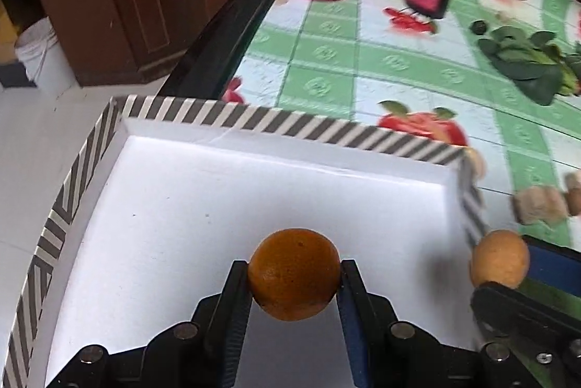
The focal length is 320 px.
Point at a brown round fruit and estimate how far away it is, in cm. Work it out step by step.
Position in the image: (295, 267)
Edges: (248, 274), (340, 274)
Apparent size = 340 − 248 = 92 px
Real size ≈ 3.2 cm
Distance = focal length × real size / apparent size = 320 × 3.2 / 92 = 11.1 cm
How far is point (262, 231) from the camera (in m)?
0.177
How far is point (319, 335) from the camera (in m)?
0.149
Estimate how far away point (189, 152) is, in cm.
19.8
